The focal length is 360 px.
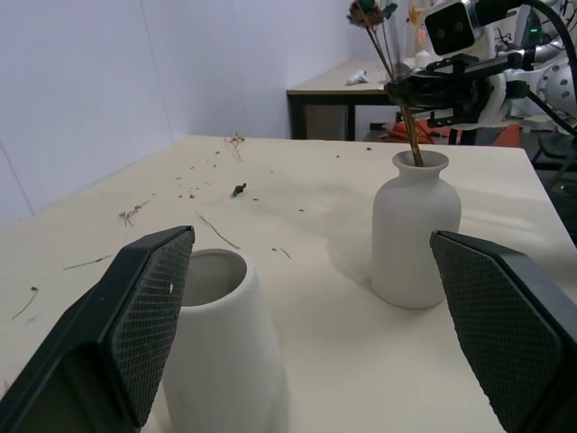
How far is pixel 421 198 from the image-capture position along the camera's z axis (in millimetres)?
288

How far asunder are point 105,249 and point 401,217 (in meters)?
0.388

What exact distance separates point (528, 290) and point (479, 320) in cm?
1.6

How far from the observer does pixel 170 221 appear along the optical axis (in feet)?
1.736

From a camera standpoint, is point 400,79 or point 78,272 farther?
point 78,272

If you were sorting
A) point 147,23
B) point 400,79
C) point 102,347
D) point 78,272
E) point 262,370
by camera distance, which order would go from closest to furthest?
point 102,347 < point 262,370 < point 400,79 < point 78,272 < point 147,23

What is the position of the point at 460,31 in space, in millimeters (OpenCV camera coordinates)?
(153, -167, 314)

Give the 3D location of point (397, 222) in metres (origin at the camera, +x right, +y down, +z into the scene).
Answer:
(0.091, 0.004, 0.297)

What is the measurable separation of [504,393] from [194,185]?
62.6 cm

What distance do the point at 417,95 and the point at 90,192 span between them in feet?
2.013

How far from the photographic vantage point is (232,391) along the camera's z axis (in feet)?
0.645

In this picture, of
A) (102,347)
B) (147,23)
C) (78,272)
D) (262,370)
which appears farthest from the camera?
(147,23)

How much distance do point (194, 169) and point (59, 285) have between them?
37.6 centimetres

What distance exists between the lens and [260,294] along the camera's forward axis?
20.7 cm

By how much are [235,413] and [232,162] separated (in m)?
0.597

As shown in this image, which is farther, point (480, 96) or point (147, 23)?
point (147, 23)

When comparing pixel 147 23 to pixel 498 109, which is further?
pixel 147 23

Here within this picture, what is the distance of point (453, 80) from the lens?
31.3 centimetres

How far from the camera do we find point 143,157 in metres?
0.814

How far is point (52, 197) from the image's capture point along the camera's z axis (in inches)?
25.31

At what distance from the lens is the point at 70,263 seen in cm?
45.1

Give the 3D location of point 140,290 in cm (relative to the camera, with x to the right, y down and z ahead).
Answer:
(-2.8, 1.4, 6.8)

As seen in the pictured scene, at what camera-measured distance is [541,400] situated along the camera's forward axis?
0.198ft
